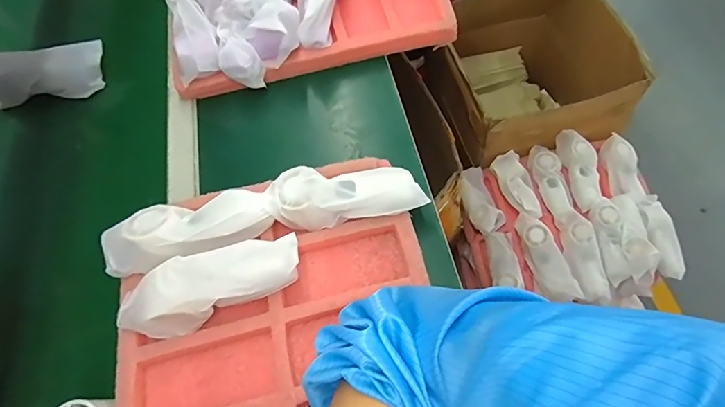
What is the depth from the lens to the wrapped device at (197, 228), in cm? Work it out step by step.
Edges: (103, 254), (270, 201)
True span across the line of sight ≈ 19.4 cm
Apparent span = sqrt((270 - 103)^2 + (254 - 201)^2) = 175 px
Focal length ≈ 430 px
Distance from the camera = focal length * true span / apparent span = 430 * 19.4 / 175 = 47.7 cm
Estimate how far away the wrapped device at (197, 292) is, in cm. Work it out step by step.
Edges: (117, 325), (296, 239)
True span across the line of sight ≈ 21.1 cm
Apparent span = sqrt((296 - 117)^2 + (325 - 239)^2) = 199 px
Distance from the camera = focal length * true span / apparent span = 430 * 21.1 / 199 = 45.6 cm
